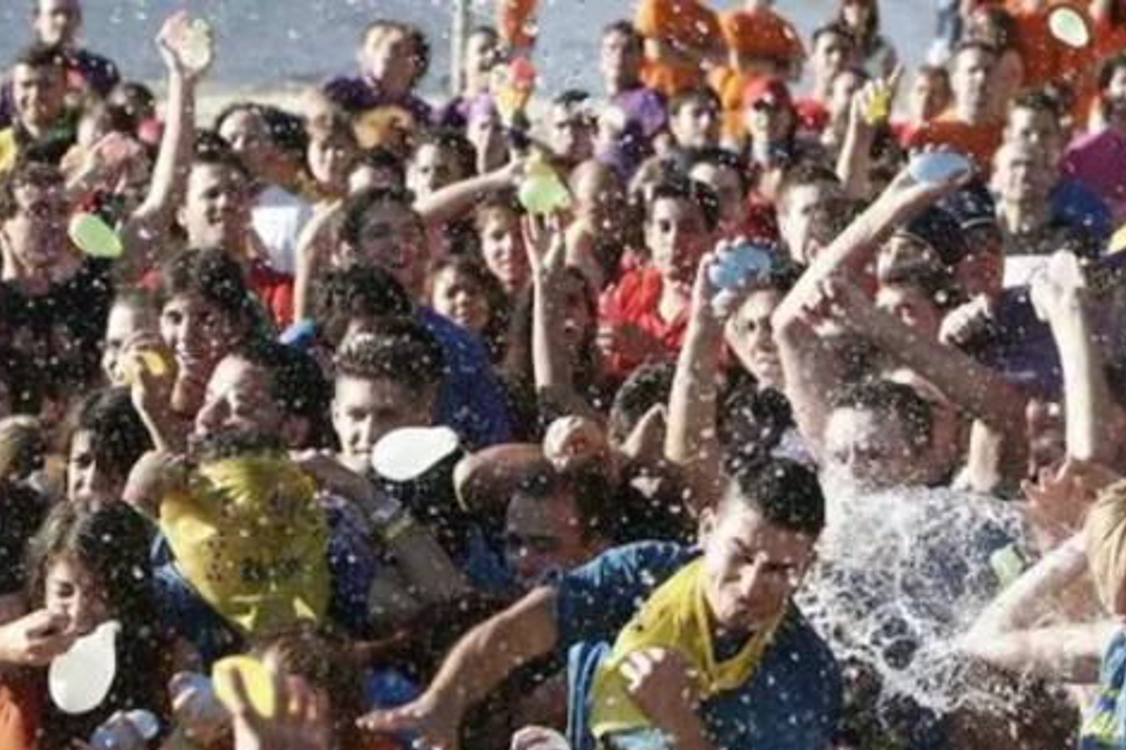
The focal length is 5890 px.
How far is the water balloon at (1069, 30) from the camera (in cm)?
2296.5
